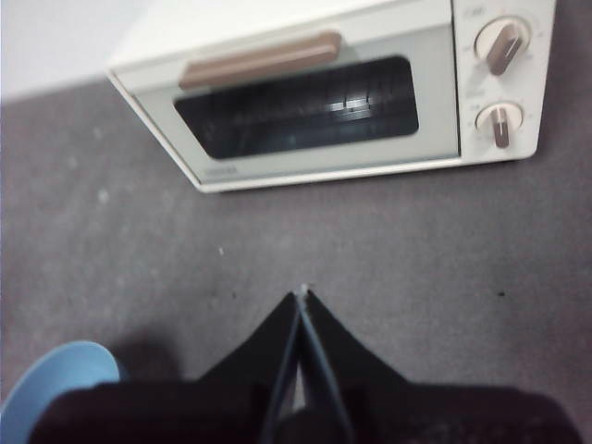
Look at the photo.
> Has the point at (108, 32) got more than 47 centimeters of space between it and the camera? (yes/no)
yes
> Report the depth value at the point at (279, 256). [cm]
43.7 centimeters
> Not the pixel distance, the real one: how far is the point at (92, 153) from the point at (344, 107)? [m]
0.462 meters
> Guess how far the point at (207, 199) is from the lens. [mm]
519 millimeters
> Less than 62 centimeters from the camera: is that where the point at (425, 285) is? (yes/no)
yes
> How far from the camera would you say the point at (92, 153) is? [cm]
65.5 centimeters
